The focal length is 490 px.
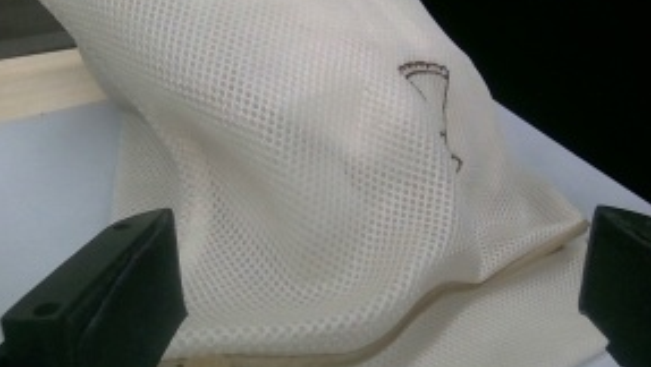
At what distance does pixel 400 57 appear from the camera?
0.918ft

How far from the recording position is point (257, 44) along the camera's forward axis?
0.25 meters

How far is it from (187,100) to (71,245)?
10.2cm

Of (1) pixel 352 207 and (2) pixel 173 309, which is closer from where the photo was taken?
(2) pixel 173 309

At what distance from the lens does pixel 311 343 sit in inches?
7.49

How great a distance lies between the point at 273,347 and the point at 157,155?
0.19 metres

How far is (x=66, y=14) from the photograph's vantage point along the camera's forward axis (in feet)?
0.90

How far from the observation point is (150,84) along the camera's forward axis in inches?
10.28

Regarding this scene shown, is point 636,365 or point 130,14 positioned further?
point 130,14

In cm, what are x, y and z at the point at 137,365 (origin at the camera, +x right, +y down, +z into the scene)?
(-3.0, 2.9, 7.9)

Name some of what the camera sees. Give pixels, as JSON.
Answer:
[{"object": "mesh", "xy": [307, 157]}]

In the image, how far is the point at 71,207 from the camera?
0.931ft

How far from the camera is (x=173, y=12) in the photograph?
253mm

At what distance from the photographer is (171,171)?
323 millimetres

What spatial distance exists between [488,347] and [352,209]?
0.12 metres

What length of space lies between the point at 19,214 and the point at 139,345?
23.6 cm

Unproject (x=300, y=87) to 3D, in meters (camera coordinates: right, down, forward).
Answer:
(-0.012, -0.047, 0.245)
